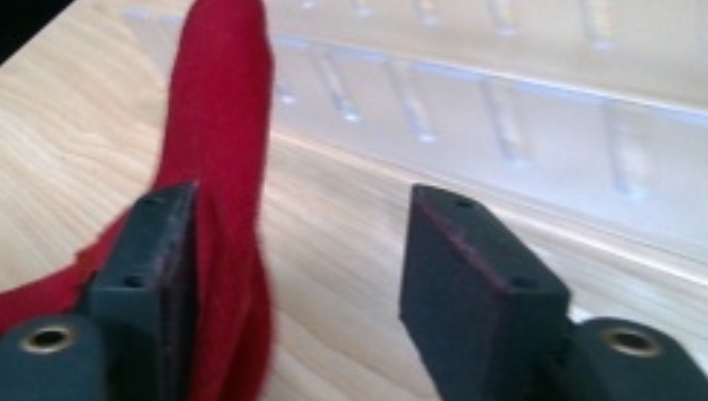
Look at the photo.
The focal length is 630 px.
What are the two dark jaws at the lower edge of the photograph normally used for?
Grasping and holding objects

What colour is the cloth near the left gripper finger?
The cloth is red.

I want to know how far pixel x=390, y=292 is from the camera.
roughly 252 mm

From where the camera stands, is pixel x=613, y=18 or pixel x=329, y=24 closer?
pixel x=613, y=18

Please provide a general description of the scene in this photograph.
Two dark gripper fingers extend into the view above a surface with a light wood grain. A piece of red cloth stands beside and behind the left finger, and a clear, ridged plastic object lies across the upper part of the view.

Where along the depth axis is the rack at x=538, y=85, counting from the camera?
roughly 203 mm

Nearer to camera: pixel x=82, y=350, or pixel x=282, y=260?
pixel x=82, y=350

